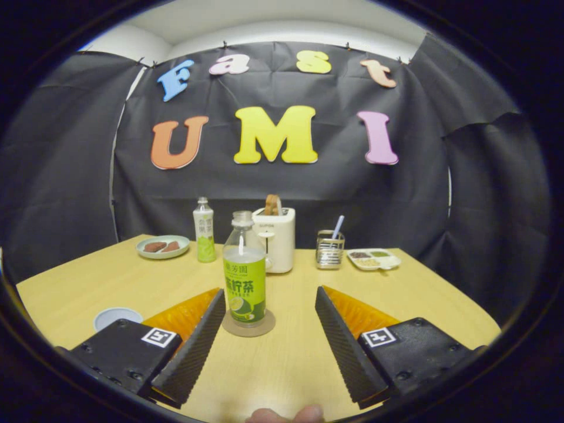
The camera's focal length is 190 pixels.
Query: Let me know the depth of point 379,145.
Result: Roughly 68cm
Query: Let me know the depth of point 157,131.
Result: Roughly 72cm
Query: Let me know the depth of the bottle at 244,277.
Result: Roughly 24cm
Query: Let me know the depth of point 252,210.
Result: Roughly 74cm
